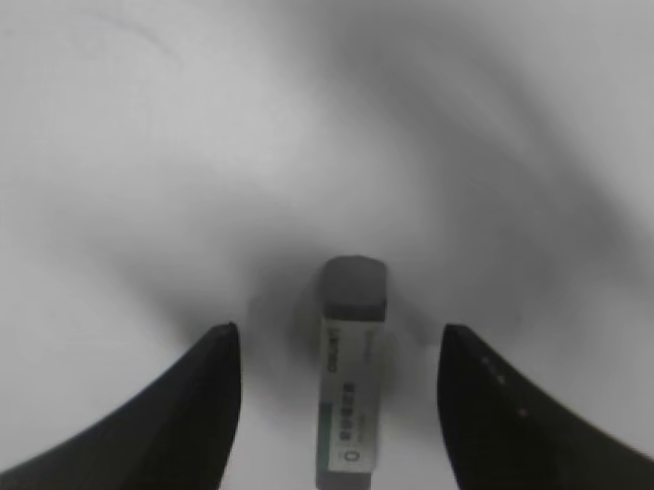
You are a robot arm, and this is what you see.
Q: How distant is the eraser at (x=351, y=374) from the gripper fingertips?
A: 1.0 centimetres, roughly.
